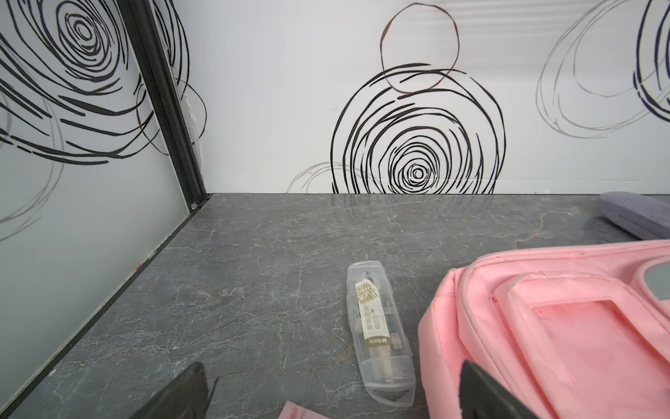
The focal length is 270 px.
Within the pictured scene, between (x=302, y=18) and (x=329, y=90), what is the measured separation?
4.09 inches

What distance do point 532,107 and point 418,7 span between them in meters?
0.244

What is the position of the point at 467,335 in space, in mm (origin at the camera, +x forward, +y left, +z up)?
(181, -90, -81)

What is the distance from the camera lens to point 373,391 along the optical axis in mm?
206

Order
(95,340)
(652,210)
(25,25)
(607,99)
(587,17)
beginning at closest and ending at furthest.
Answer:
1. (95,340)
2. (25,25)
3. (652,210)
4. (587,17)
5. (607,99)

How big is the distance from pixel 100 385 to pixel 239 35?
46.1 centimetres

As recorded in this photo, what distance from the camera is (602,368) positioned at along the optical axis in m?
0.165

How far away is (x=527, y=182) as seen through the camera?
0.505 meters

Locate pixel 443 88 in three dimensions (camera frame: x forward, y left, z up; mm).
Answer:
(456, -181, 187)

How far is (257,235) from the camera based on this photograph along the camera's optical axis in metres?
0.389

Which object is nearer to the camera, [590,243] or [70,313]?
[70,313]

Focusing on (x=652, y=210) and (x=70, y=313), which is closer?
(x=70, y=313)

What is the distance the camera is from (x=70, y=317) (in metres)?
0.307

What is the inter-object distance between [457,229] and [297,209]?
0.249 meters

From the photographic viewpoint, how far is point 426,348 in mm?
186

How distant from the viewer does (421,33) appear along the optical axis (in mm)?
425

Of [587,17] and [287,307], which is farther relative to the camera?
[587,17]

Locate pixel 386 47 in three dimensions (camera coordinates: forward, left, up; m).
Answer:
(0.437, -0.082, 0.240)

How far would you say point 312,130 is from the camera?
0.500 meters

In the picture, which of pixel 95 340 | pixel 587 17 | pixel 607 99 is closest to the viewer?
pixel 95 340

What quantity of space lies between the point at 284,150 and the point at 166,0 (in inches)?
10.85

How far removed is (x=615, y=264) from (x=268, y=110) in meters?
0.492

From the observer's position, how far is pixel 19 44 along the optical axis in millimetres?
278
